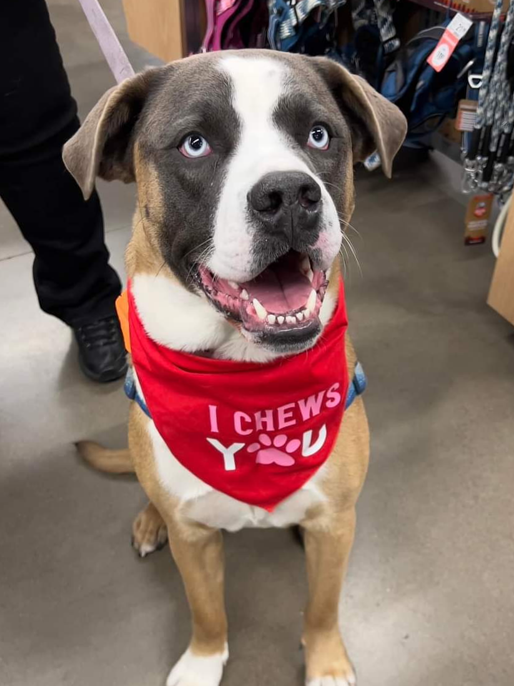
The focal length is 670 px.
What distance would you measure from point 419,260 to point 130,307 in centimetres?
160

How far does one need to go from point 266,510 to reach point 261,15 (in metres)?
2.39

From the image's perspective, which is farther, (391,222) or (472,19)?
(391,222)

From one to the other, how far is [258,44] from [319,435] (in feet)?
7.48

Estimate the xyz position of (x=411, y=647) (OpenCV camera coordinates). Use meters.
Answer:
(0.33, 0.65, 1.42)

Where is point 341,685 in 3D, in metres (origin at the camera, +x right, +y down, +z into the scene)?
(0.17, 0.68, 1.32)

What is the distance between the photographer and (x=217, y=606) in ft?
4.25

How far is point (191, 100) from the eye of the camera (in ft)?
3.19

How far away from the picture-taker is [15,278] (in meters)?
2.49

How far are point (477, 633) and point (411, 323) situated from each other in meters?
1.07

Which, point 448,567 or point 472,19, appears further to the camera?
point 472,19

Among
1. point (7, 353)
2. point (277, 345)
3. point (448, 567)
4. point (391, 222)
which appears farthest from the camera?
point (391, 222)

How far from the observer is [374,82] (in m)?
2.63

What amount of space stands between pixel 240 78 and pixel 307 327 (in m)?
0.37

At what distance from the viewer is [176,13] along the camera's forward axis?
318 centimetres

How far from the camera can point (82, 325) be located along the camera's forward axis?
2097 mm

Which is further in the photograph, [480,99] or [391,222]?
[391,222]

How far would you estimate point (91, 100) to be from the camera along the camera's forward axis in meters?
3.53

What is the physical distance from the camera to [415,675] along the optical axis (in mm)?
1374

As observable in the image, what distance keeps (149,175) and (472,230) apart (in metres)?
1.79

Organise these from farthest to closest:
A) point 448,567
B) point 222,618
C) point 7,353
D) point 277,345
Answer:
point 7,353 > point 448,567 > point 222,618 > point 277,345

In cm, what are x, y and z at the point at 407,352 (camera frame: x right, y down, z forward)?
(48, 3, 216)

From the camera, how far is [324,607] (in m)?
1.28
